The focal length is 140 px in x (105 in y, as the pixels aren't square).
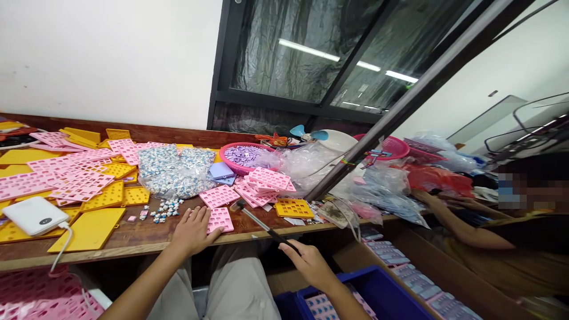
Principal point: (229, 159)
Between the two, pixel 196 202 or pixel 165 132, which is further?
pixel 165 132

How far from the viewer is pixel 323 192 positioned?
57.8 centimetres

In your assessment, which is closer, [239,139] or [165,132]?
[165,132]

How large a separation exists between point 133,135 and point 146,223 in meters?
0.65

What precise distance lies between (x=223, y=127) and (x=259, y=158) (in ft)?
1.76

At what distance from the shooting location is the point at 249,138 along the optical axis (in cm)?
94.5

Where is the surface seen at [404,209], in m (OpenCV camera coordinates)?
(0.843, 0.317, 0.679)

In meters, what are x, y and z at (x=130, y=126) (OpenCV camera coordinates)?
(-0.527, -0.241, 0.749)

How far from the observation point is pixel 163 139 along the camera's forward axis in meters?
0.86

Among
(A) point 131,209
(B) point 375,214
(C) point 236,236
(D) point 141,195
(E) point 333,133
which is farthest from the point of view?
(E) point 333,133

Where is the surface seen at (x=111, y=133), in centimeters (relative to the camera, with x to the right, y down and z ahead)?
(-63.4, -18.9, 75.4)

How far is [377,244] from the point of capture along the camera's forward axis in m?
0.67

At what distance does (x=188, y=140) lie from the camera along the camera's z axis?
0.90 meters

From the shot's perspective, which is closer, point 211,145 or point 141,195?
point 141,195

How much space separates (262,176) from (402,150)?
4.183 feet

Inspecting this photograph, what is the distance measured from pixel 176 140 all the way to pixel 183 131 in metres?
0.09

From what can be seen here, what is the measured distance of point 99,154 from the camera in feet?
2.05

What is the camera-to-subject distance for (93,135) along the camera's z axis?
2.344 ft

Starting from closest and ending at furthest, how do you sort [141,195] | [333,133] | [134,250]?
1. [134,250]
2. [141,195]
3. [333,133]

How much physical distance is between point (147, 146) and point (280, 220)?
0.79m

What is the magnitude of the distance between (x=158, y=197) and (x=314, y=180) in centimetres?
59.2

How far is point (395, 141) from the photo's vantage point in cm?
105.4

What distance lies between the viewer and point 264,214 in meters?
0.53
